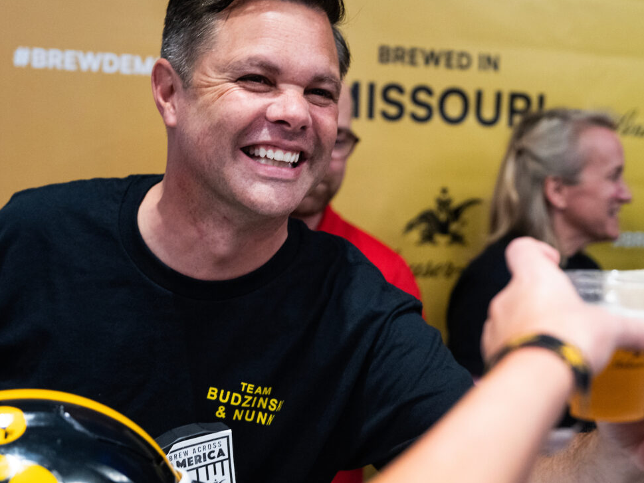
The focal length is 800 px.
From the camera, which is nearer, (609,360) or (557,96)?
(609,360)

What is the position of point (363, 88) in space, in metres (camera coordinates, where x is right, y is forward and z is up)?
(0.16, 3.07, 0.59)

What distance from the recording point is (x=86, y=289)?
1678mm

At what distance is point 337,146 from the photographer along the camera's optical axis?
2.69 m

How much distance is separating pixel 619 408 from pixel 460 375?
0.57m

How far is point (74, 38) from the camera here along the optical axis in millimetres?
2781

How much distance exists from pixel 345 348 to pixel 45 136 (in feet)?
5.24

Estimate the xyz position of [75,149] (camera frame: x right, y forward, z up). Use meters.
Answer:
(-0.84, 2.81, 0.31)

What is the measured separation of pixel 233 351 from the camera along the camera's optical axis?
64.2 inches

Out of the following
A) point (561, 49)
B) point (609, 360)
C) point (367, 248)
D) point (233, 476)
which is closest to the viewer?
point (609, 360)

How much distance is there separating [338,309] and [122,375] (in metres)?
0.46

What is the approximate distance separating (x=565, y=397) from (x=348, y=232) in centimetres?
187

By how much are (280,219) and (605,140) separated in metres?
1.77

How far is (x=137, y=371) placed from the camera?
1.61 metres

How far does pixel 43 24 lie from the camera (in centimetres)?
275

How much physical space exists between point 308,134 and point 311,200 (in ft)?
2.83

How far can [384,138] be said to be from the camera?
313 cm

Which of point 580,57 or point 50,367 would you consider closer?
point 50,367

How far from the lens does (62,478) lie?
1.04 m

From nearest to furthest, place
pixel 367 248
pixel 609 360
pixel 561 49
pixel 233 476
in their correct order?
pixel 609 360 < pixel 233 476 < pixel 367 248 < pixel 561 49

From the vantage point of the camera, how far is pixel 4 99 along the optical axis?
9.01 ft

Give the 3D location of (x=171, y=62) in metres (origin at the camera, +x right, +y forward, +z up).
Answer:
(-0.33, 1.83, 0.40)
